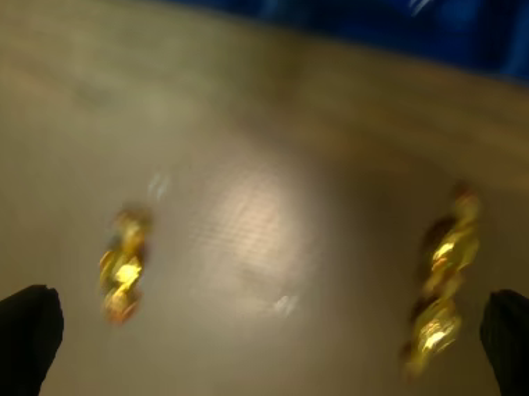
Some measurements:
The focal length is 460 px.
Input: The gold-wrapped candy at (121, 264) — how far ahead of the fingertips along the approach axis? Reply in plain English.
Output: I'd say 0.108 m.
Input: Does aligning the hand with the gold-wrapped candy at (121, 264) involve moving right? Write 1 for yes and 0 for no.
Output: 0
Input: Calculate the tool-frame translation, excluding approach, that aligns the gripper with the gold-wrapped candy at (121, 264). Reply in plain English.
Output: Move 0.084 m left and 0.094 m down.
